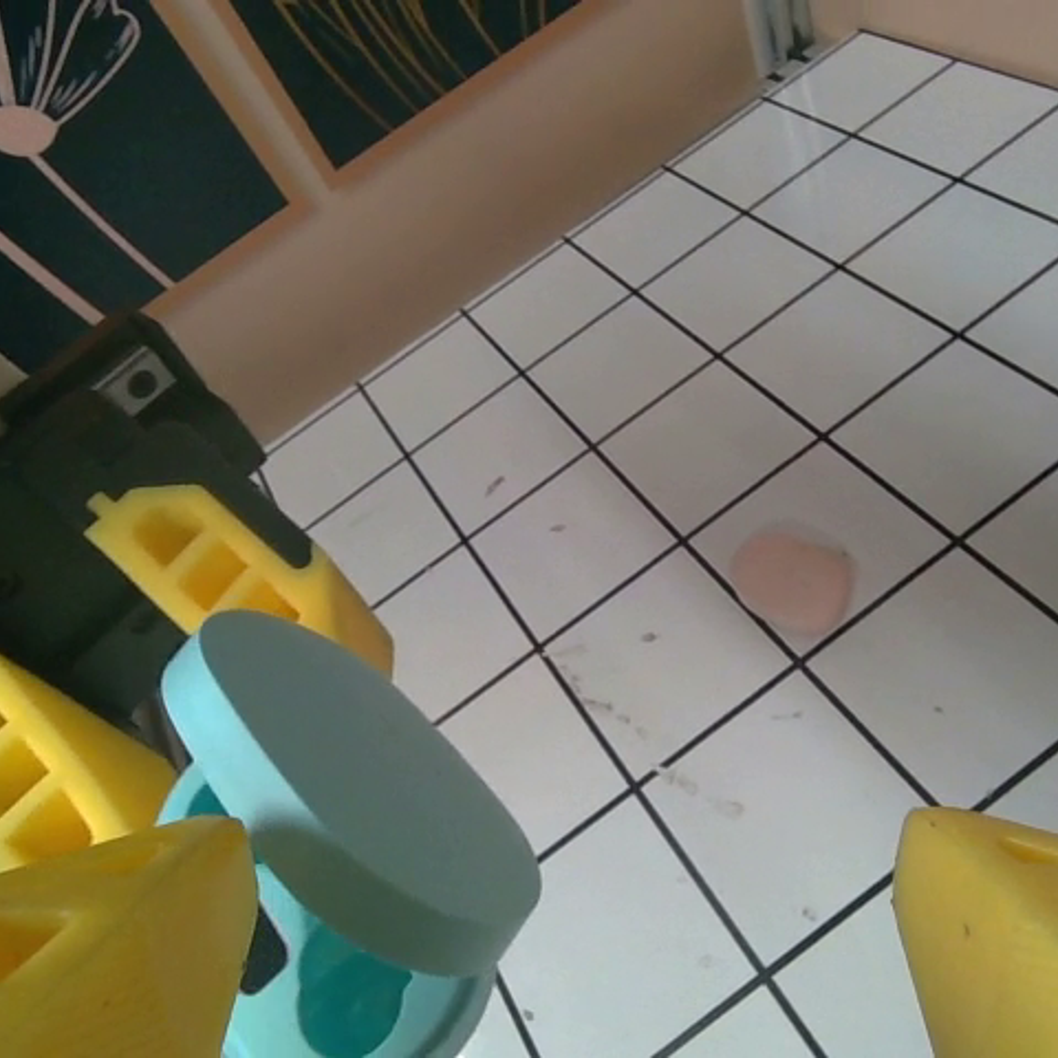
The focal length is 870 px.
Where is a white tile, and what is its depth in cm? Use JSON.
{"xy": [622, 957], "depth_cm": 37.8}
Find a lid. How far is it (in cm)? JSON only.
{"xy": [366, 814], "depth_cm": 9.9}
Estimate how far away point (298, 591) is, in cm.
14.6
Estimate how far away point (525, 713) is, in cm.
46.4
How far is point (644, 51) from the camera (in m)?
0.718
